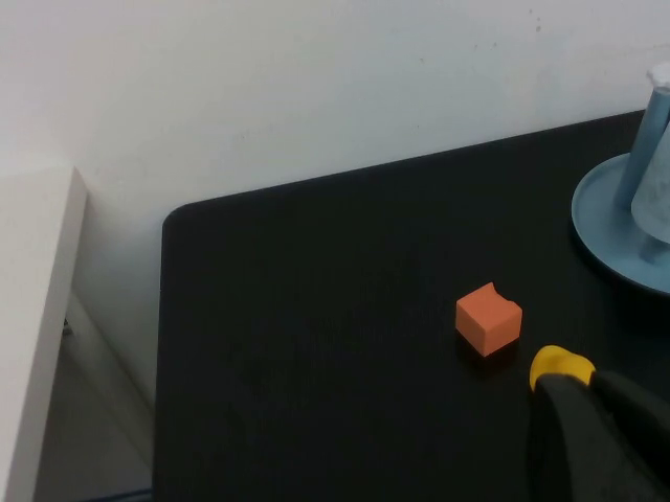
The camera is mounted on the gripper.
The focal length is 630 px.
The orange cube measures 5.3 cm across.
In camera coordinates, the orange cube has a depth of 52.0 cm.
